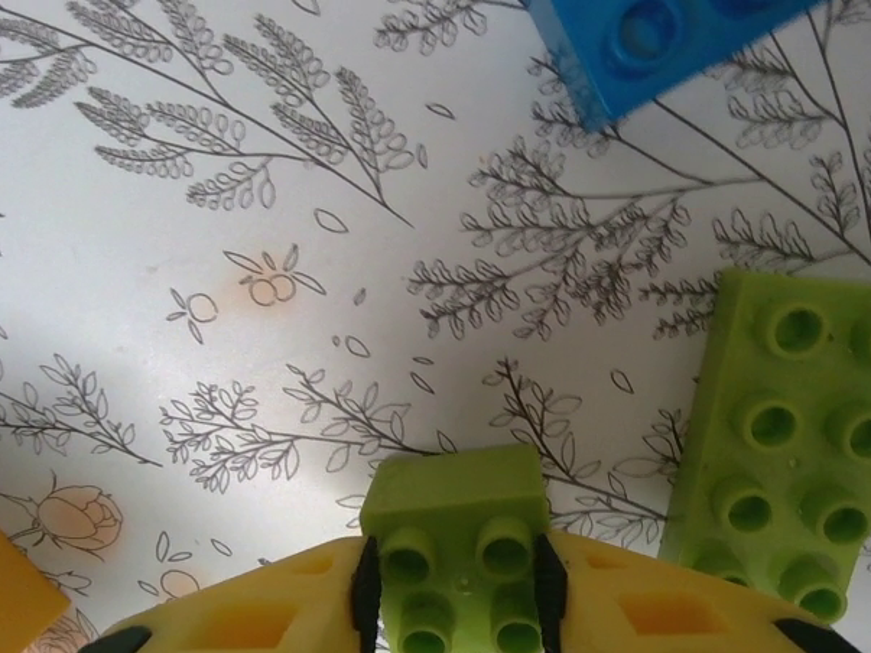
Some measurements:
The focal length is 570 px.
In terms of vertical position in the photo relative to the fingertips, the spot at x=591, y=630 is further down.
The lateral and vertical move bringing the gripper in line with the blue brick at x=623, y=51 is 0.02 m right and 0.08 m up.
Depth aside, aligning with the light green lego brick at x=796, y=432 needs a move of 0.05 m right and 0.02 m up.
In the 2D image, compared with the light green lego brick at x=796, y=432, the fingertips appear lower.
